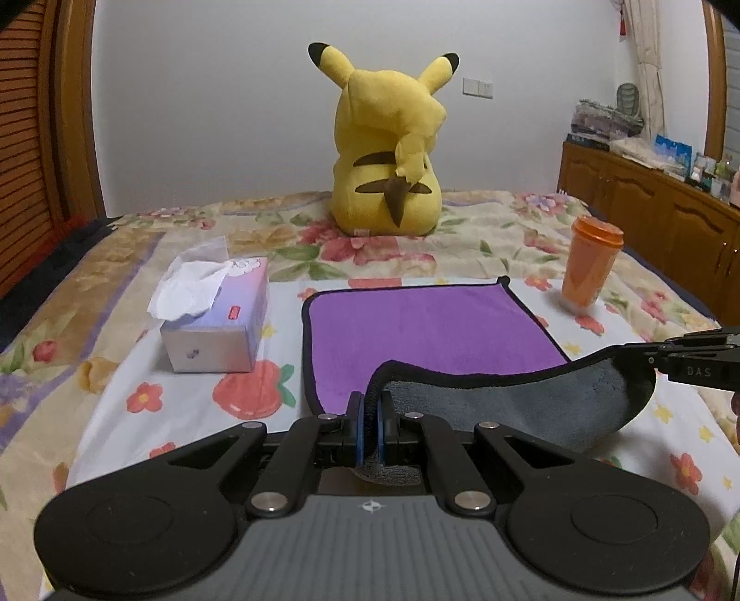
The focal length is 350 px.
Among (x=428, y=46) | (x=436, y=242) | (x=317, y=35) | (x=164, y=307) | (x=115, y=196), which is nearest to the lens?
(x=164, y=307)

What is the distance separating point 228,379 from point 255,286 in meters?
0.103

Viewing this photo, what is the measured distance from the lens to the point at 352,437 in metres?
0.097

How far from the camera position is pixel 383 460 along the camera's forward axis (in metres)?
0.099

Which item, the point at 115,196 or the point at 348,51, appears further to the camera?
the point at 115,196

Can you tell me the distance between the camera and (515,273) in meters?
0.574

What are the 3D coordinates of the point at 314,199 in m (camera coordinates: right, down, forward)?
(-0.154, -0.311, 0.845)

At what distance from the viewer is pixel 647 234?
1.128 m

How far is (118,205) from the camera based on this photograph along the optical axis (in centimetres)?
137.5

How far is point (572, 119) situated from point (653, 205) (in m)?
0.794

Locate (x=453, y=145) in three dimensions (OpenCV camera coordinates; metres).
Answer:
(0.400, -0.886, 1.554)

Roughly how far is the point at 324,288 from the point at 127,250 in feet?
1.463

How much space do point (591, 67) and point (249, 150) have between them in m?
1.985

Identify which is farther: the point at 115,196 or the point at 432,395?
the point at 115,196

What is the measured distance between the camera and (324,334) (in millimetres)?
373

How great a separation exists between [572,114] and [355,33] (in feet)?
4.172

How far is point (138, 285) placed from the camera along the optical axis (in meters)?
0.468

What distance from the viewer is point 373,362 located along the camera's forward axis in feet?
1.111

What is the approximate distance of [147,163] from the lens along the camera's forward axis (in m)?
1.305

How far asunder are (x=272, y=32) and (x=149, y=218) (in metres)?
1.106

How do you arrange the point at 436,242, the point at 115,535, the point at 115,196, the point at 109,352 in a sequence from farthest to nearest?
the point at 115,196 → the point at 436,242 → the point at 109,352 → the point at 115,535

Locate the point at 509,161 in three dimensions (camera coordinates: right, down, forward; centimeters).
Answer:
(73.9, -86.7, 163.6)
